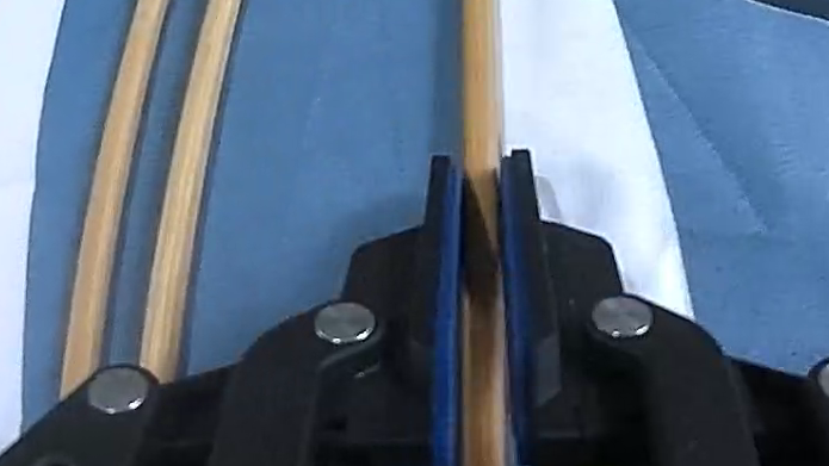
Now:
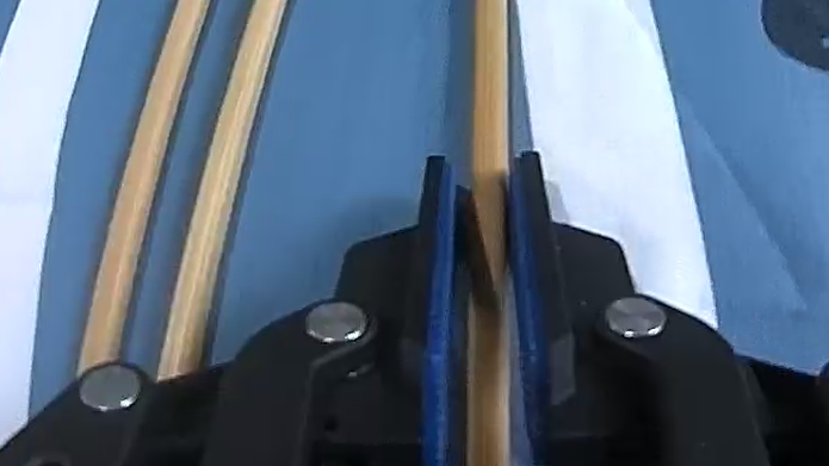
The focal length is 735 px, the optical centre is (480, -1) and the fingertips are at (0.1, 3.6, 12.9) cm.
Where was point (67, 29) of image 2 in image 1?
[38, 20]
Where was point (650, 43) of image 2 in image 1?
out of view
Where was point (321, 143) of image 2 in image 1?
[286, 111]
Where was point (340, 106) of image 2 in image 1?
[302, 74]
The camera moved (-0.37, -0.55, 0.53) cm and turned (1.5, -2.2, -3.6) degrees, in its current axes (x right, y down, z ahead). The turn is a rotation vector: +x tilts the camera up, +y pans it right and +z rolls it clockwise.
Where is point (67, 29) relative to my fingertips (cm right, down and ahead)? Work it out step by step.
Same point in image 1: (38, 20)
Lens distortion: too large to triangulate
Estimated depth ≈ 16.2 cm
Right of the camera ≈ -10.3 cm
Down from the camera ≈ 0.7 cm
Offset = (right, down, depth) - fingertips = (-10.3, 0.7, 16.2) - (0.1, 3.6, 12.9) = (-10.4, -2.9, 3.3) cm
Would closing now pinch that exact spot? no
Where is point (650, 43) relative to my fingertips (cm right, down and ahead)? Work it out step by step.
Same point in image 1: out of view, so can't triangulate
Estimated depth ≈ 14.6 cm
Right of the camera = (x - centre x) * depth / focal length = (650 - 480) * 14.6 / 735 = 3.4 cm
Down from the camera = (y - centre y) * depth / focal length = (43 - (-1)) * 14.6 / 735 = 0.9 cm
Offset = (right, down, depth) - fingertips = (3.4, 0.9, 14.6) - (0.1, 3.6, 12.9) = (3.3, -2.7, 1.7) cm
Would closing now pinch that exact spot? no
